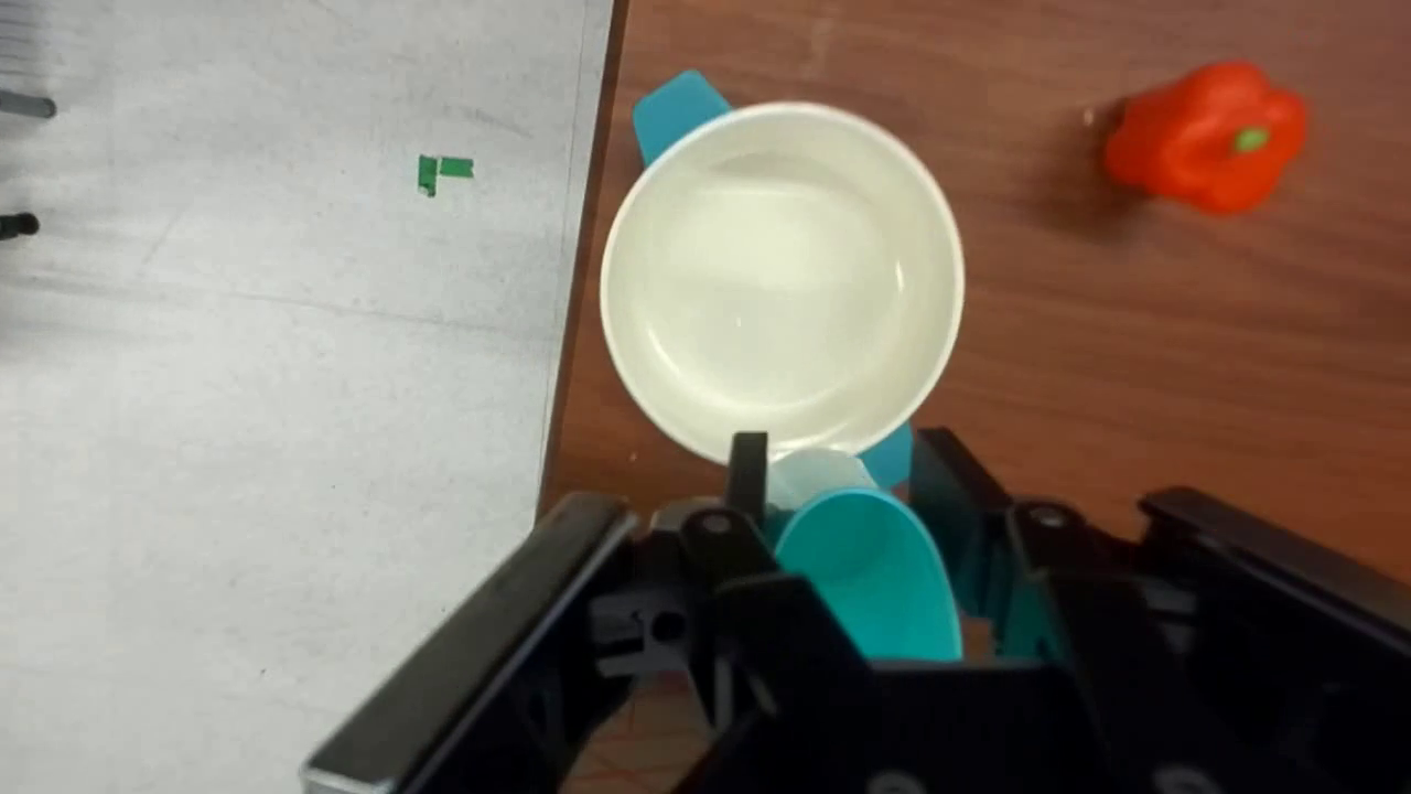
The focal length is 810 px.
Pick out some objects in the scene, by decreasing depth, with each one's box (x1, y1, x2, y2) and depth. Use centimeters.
- white pot: [600, 103, 965, 462]; 33.4 cm
- red bell pepper: [1105, 61, 1307, 214]; 26.7 cm

